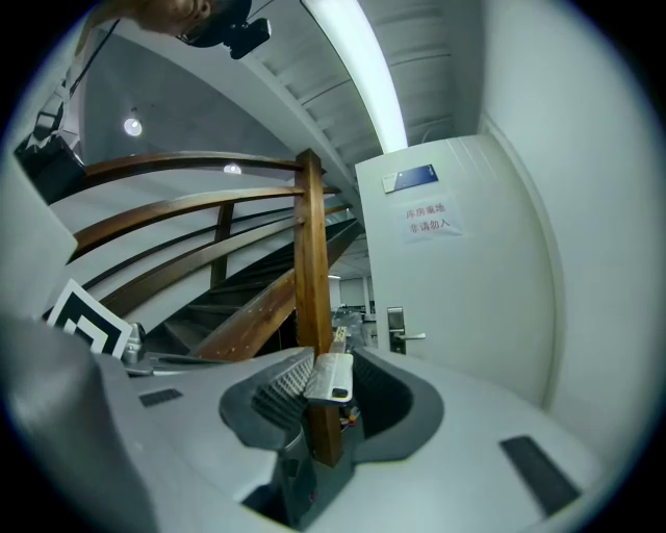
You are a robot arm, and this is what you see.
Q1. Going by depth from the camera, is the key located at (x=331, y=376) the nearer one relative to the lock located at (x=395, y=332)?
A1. Yes.

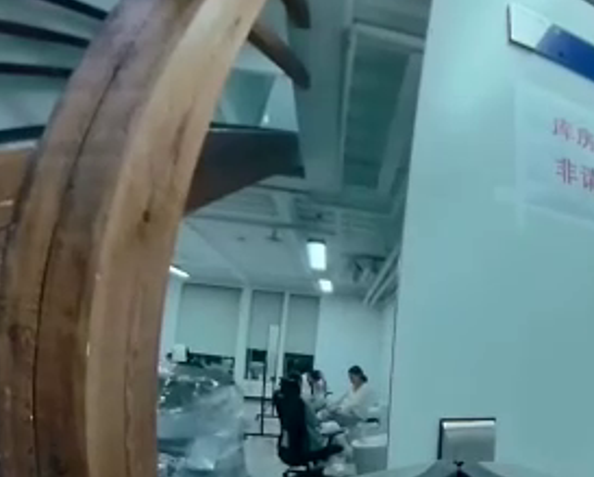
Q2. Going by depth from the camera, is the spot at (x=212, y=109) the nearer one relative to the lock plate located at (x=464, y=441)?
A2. No.

